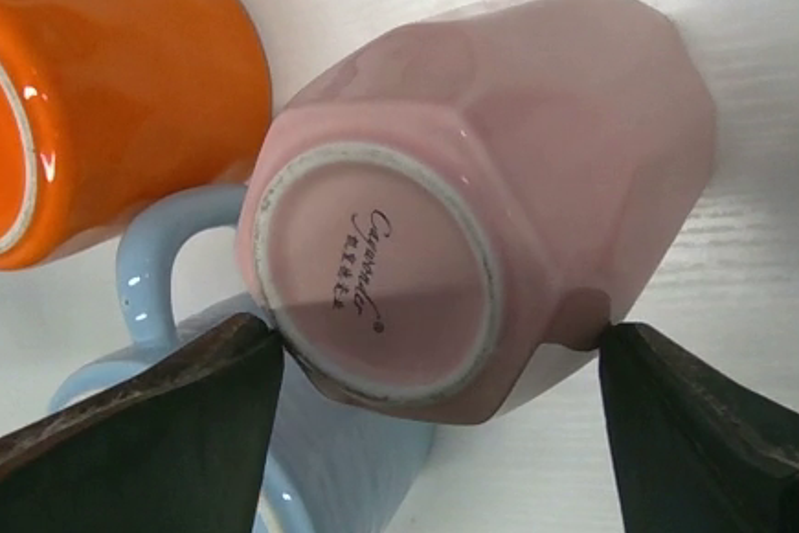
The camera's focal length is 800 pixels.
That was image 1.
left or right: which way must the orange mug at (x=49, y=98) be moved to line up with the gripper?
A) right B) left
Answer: A) right
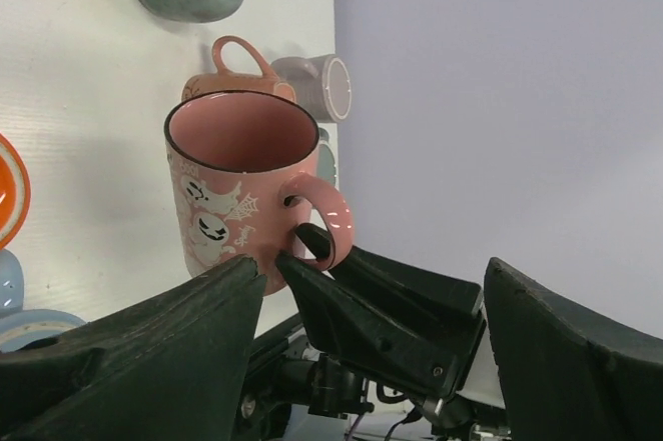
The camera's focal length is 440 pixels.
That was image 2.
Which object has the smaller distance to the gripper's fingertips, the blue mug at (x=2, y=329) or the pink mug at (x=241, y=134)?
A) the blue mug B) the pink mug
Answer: B) the pink mug
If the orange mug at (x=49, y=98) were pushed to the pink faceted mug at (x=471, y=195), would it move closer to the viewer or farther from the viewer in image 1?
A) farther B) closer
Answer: B) closer
